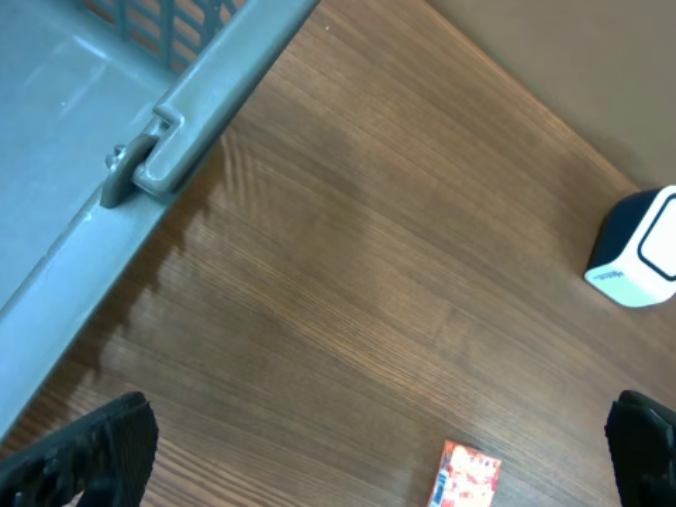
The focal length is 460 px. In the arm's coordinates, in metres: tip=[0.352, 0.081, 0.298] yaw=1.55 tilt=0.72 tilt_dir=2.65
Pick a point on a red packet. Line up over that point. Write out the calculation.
Red packet: at (465, 485)
Where the gripper would land: (242, 354)
Error right in the picture: about 0.214 m
Error up in the picture: about -0.124 m
Picture right, in the arm's axes = (cos(yaw), sin(yaw)) = (cos(1.55), sin(1.55)) = (0.021, 1.000)
Picture up, in the arm's axes = (-sin(yaw), cos(yaw)) = (-1.000, 0.021)
Move = error right * picture right + error up * picture up = 0.214 * (0.021, 1.000) + (-0.124) * (-1.000, 0.021) = (0.128, 0.211) m
New position = tip + move = (0.352, 0.081) + (0.128, 0.211) = (0.480, 0.292) m
Length of the move = sqrt(0.128^2 + 0.211^2) = 0.247 m
Lined up to begin with (within 0.02 m)? 0.247 >= 0.02, so no
